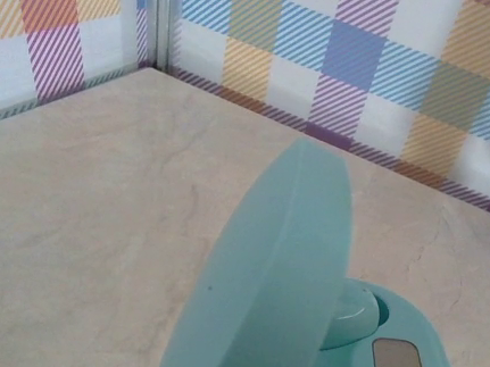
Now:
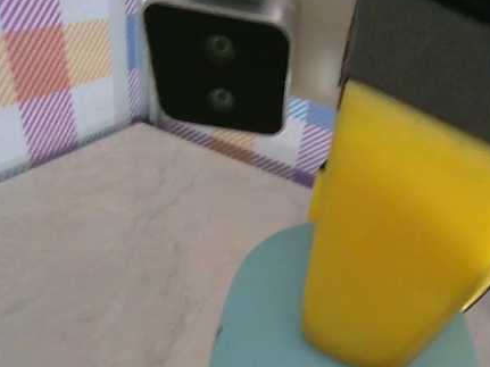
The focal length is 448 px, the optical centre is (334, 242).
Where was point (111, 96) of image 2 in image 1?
[120, 36]
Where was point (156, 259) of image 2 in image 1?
[173, 200]
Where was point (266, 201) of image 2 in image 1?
[281, 151]
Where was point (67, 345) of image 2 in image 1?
[88, 279]
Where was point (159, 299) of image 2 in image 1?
[179, 239]
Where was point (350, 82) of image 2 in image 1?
moved
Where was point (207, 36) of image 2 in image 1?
moved
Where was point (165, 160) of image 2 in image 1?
[176, 105]
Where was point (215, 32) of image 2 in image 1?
moved
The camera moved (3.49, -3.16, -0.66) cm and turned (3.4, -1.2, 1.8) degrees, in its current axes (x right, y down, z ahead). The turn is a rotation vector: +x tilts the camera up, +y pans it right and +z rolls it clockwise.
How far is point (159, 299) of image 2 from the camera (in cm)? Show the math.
Same point in image 1: (179, 239)
Lens distortion: small
Corrected for the turn = (179, 239) rotated by (-3.4, 1.2, -1.8) degrees = (190, 270)
Shift in x = 190 − 159 = 31 px
Pixels from centre = 190 − 334 = -144 px
Depth = (focal length × move right − pixels from centre × move ahead) ÷ shift = (448 × 3.49 − (-144) × (-0.66)) ÷ 31 = (1563.52 − 95.04) ÷ 31 = 1468.48 ÷ 31 = 47.4 cm
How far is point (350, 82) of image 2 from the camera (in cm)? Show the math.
Same point in image 1: it moved, so can't triangulate
Depth ≈ 5.9 cm
